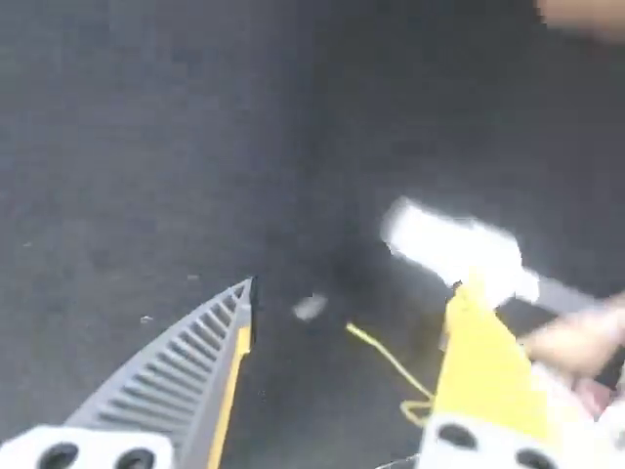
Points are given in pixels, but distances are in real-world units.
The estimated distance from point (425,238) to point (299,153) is 5.6 cm.
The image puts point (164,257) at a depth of 16.7 cm.
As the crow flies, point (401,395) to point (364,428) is 2.7 cm.
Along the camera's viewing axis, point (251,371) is 19.3 cm out.
